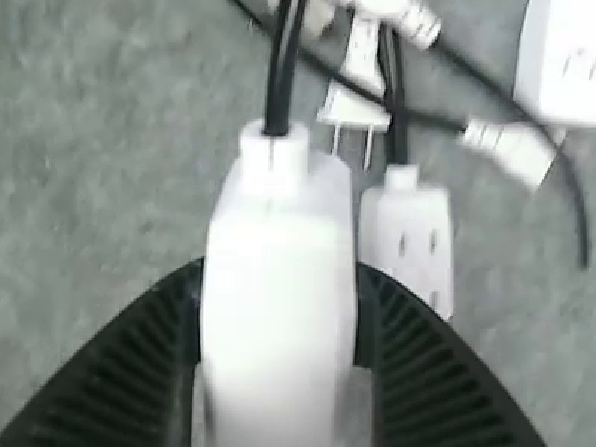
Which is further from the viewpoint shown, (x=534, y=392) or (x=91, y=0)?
(x=534, y=392)

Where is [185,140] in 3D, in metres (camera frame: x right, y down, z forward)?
(-0.039, -0.028, 0.230)

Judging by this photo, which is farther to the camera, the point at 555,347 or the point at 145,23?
the point at 555,347

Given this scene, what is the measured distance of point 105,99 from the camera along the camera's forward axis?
0.221m

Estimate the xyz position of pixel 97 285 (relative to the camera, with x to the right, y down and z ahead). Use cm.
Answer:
(-6.7, 2.0, 23.1)

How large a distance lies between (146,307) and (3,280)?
0.421 feet

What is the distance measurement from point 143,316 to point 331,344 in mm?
31

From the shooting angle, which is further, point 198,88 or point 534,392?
point 534,392

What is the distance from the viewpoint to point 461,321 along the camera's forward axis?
0.897ft

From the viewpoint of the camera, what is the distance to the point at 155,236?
23.3cm

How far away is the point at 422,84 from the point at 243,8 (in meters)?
0.074

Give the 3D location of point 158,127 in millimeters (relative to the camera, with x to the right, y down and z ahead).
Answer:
(-47, -32, 227)

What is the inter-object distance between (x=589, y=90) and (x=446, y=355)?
18.7 centimetres

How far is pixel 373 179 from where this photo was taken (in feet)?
0.829

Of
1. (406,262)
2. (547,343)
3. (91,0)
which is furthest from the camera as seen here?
(547,343)

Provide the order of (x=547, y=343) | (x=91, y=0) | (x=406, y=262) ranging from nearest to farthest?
(x=91, y=0) → (x=406, y=262) → (x=547, y=343)

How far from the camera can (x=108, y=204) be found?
227 mm

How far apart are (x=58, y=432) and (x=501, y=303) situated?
0.221m

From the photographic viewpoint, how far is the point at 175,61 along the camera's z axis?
0.225m

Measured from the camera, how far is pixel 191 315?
0.381ft

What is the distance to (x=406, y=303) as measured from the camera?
121mm

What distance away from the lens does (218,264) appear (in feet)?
0.364

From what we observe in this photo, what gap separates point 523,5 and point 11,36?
188 millimetres
